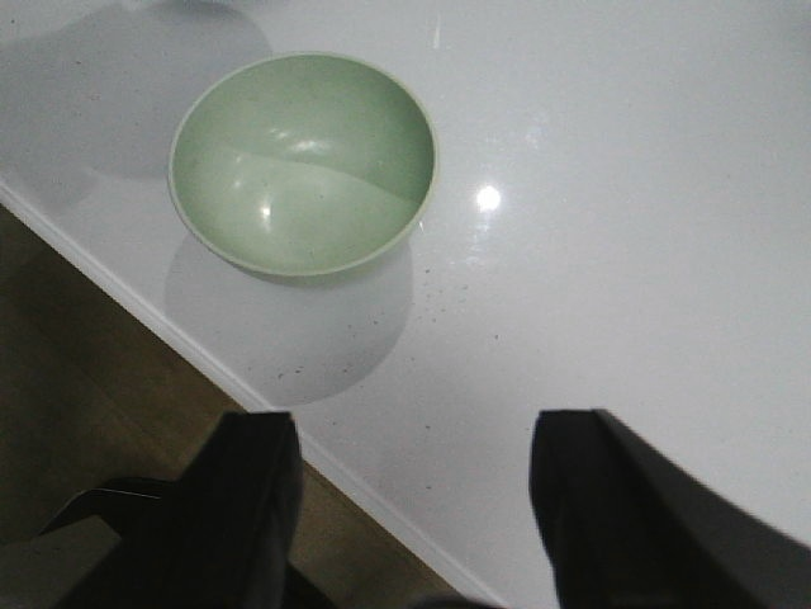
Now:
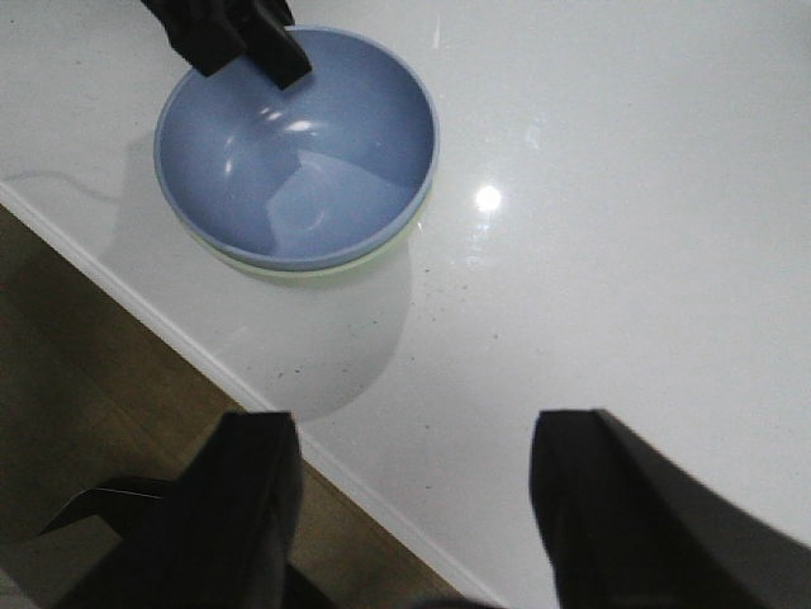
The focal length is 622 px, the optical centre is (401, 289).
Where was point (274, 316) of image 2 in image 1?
[280, 324]
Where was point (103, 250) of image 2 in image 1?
[116, 260]
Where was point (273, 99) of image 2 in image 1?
[281, 120]
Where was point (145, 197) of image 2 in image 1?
[155, 209]
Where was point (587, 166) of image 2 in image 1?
[580, 181]
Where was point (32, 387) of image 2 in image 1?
[33, 388]
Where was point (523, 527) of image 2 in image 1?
[518, 526]
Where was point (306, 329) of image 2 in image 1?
[311, 337]
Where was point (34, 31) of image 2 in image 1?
[47, 46]
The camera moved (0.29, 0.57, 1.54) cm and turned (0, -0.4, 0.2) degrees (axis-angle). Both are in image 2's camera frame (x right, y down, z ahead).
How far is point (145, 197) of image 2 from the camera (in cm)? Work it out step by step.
Same point in image 1: (155, 209)
Lens distortion: small
Corrected for the turn = (155, 209) rotated by (0, 0.4, -0.2) degrees = (160, 210)
Disparity in x = 160 - 145 = 15 px
Pixels from centre = 160 - 401 = -241 px
Depth = (focal length * move right - pixels from centre * move ahead) / disparity = (622 * 0.29 - (-241) * 1.54) / 15 = (180.38 - (-371.14)) / 15 = 551.52 / 15 = 36.8 cm
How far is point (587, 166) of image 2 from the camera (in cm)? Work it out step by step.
Same point in image 1: (580, 181)
Lens distortion: small
Corrected for the turn = (580, 181) rotated by (0, 0.4, -0.2) degrees = (584, 180)
Disparity in y = 180 - 166 = 14 px
Pixels from centre = 180 - 289 = -109 px
Depth = (focal length * move down - pixels from centre * move ahead) / disparity = (622 * 0.57 - (-109) * 1.54) / 14 = (354.54 - (-167.86)) / 14 = 522.4 / 14 = 37.3 cm
